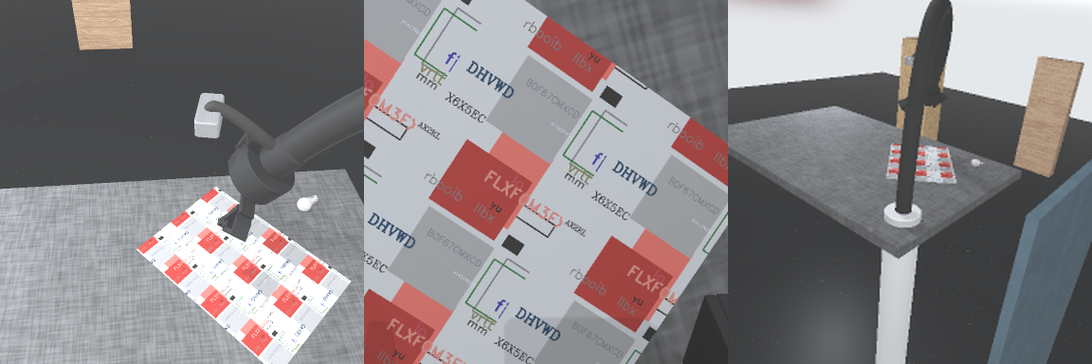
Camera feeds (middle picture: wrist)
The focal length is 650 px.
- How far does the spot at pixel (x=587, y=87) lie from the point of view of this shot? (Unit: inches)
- 12.1 in
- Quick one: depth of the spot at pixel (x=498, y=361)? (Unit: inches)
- 12.0 in
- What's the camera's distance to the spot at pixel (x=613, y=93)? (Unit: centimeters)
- 31.0 cm
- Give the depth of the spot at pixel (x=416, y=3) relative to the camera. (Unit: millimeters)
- 286 mm
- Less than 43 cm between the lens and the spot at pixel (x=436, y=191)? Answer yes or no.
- yes
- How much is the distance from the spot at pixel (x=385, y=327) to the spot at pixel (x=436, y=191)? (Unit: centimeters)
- 6.7 cm
